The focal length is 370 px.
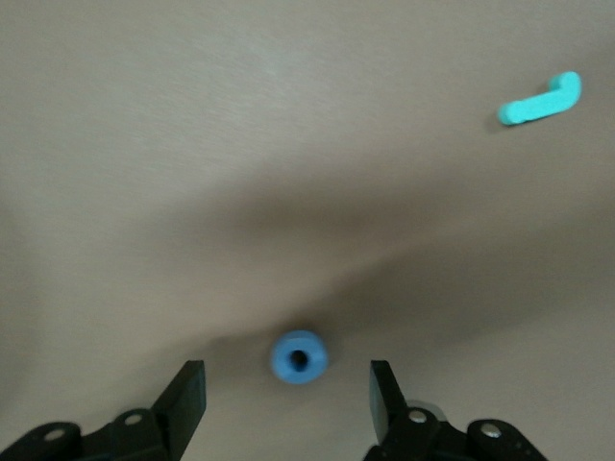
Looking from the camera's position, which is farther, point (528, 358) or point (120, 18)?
point (528, 358)

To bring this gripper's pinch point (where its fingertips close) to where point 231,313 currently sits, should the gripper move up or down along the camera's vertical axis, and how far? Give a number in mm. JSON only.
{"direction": "up", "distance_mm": 25}

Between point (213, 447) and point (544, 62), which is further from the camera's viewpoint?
point (213, 447)

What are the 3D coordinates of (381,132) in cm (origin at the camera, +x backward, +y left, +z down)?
(-16.4, -3.2, -4.5)

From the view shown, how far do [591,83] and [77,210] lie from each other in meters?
0.236

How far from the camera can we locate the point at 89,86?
154 millimetres

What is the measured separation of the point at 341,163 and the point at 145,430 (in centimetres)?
12.3

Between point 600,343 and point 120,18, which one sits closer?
point 120,18

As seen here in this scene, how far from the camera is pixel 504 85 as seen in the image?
16.3 centimetres

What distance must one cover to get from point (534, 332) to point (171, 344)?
0.595 ft

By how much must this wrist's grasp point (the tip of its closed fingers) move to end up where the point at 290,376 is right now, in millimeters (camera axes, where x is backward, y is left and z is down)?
(-14, -1, 6)

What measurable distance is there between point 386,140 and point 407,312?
8.3cm

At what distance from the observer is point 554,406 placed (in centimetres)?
19.8

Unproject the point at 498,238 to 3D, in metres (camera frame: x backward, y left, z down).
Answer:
(-0.177, -0.090, 0.002)

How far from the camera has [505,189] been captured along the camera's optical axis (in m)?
0.173

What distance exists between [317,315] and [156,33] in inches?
5.57

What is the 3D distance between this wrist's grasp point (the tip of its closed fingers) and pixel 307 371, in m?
0.017

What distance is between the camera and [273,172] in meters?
0.165

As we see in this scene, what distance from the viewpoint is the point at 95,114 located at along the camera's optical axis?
156 millimetres

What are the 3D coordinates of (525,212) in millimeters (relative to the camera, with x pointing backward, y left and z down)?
(-176, -102, -10)

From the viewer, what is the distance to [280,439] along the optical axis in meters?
0.191

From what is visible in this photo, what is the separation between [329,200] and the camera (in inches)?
6.65

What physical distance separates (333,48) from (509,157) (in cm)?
9.3

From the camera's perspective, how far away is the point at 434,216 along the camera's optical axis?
0.173 meters

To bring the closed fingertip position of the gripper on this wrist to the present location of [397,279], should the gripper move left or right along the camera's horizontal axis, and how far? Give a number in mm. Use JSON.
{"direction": "right", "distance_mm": 52}
